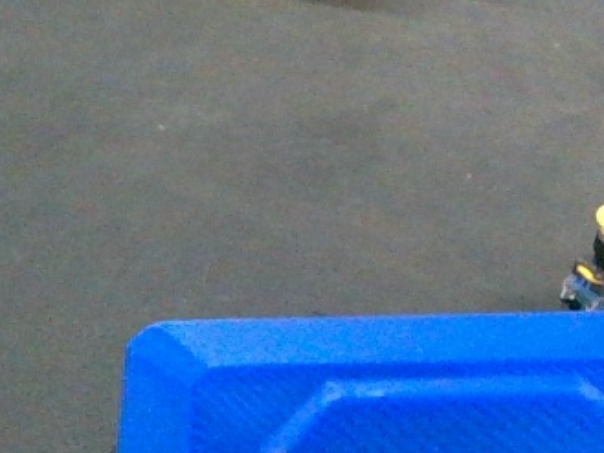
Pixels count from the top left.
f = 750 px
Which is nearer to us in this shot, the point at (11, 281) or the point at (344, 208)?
It's the point at (11, 281).

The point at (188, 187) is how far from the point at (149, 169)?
It comes to 4.3 cm.

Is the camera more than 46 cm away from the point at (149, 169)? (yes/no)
Yes.

